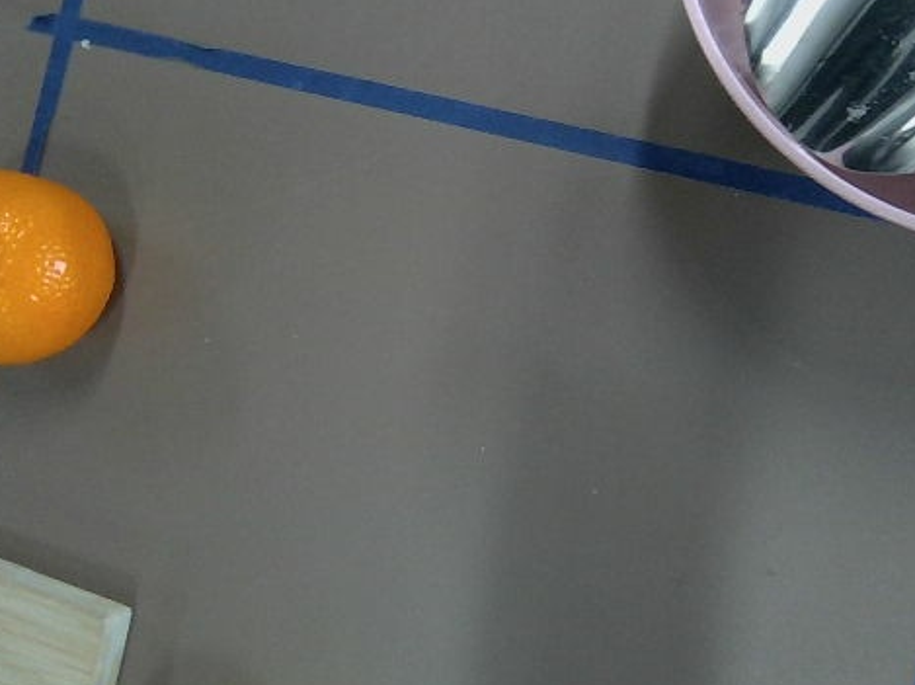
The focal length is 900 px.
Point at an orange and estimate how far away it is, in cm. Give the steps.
Position in the image: (36, 262)
Endpoints: (35, 176), (35, 360)
Size in the image = 360 - 176 = 184 px
Physical size ≈ 7.2 cm
Distance = focal length * physical size / size in the image = 900 * 7.2 / 184 = 35.2 cm
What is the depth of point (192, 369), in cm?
37.5
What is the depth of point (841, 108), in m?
0.267
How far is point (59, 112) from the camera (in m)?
0.388
